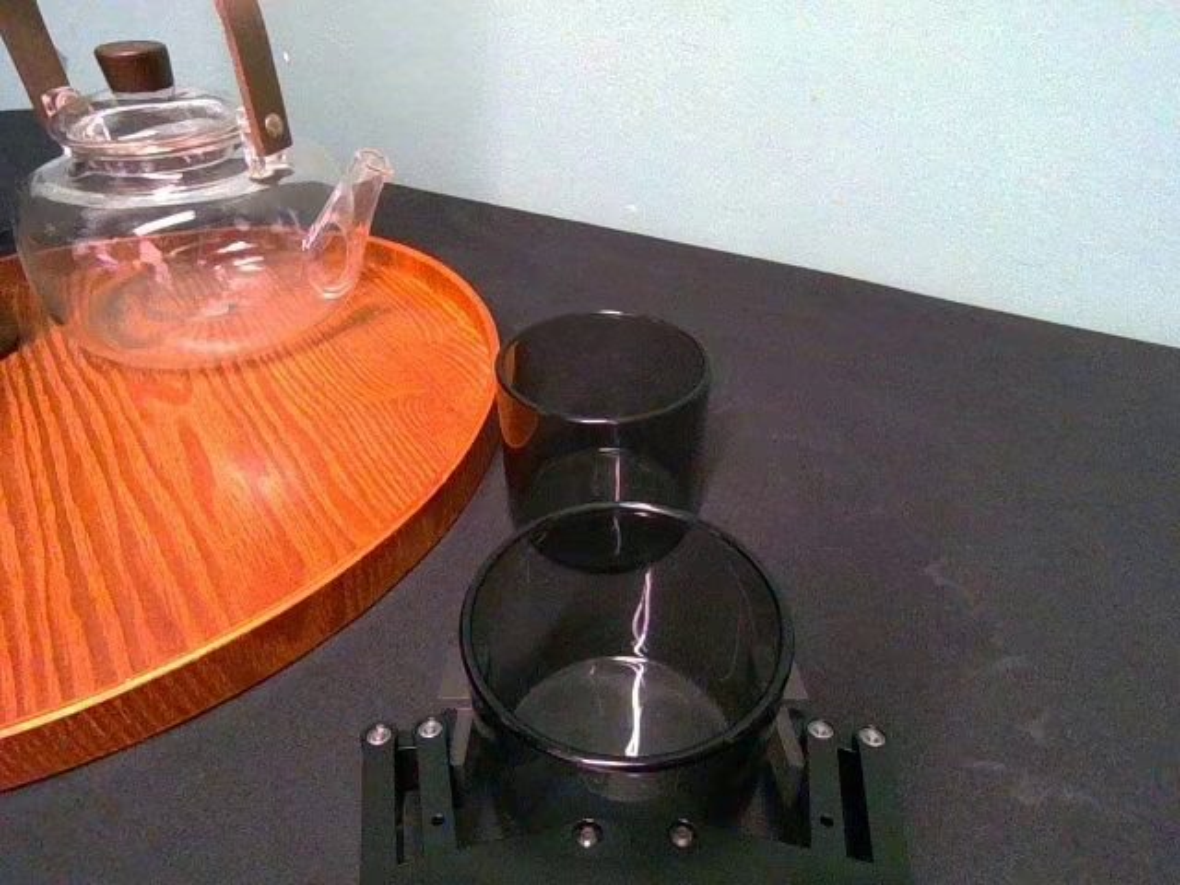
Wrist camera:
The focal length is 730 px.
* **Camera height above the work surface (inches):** 6.7
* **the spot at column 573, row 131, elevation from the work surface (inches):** 2.1
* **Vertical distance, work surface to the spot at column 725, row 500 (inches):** 0.0
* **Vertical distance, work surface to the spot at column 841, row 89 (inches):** 3.5
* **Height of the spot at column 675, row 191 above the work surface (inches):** 1.0
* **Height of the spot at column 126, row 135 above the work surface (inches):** 3.8
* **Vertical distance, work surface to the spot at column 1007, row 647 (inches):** 0.0
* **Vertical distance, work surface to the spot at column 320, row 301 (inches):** 1.1
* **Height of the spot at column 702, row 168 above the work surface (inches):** 1.7
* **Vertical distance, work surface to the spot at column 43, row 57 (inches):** 4.6
